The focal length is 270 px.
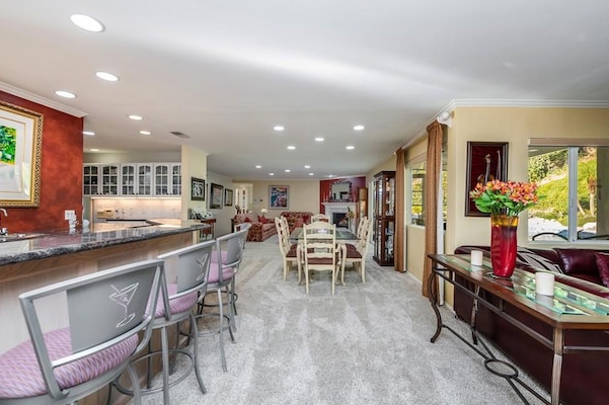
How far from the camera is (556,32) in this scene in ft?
6.07

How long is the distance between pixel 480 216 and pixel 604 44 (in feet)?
5.75

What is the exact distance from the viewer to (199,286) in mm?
1667

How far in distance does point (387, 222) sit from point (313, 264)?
94.4 inches

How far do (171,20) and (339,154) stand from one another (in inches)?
192

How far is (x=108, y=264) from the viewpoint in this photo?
5.60 feet

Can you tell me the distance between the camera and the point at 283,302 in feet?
11.4

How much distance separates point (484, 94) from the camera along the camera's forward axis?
9.57ft

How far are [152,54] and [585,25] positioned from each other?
309 cm

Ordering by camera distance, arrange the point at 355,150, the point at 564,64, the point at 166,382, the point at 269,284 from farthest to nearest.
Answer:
the point at 355,150 → the point at 269,284 → the point at 564,64 → the point at 166,382

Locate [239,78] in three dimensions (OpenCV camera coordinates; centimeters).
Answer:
(-61, -116, 260)

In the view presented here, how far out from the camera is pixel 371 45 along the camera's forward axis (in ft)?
6.66

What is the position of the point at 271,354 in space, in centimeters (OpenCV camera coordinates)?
(-28, 127, 224)

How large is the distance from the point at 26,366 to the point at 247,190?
12.5 m

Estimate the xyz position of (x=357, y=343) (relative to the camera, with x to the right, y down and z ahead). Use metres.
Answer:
(0.48, 1.28, 2.42)

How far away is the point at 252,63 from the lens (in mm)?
2317

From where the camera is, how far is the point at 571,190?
327 centimetres

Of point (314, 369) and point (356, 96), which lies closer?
point (314, 369)

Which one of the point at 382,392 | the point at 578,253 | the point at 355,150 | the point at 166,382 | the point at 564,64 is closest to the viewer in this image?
the point at 166,382

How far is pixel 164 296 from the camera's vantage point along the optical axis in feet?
4.55

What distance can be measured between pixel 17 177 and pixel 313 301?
140 inches

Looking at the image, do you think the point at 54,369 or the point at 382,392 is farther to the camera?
the point at 382,392

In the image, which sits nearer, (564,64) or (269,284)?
(564,64)
